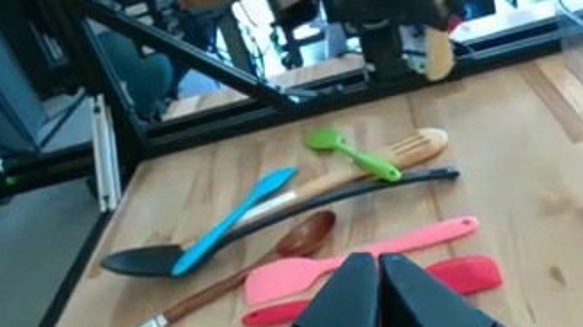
(1) Tell me the distance from the camera to the spot at 9,61. Measure in mm.
Solution: 3533 millimetres.
(2) How do the spot at 36,166 and the spot at 560,96 compare, which is closer to the camera?
Solution: The spot at 560,96.
(3) Tell which is farther away: the spot at 196,4 or the spot at 141,160.
Solution: The spot at 196,4.
(4) between the spot at 281,306 and the spot at 283,132 which is further from camera
Solution: The spot at 283,132.
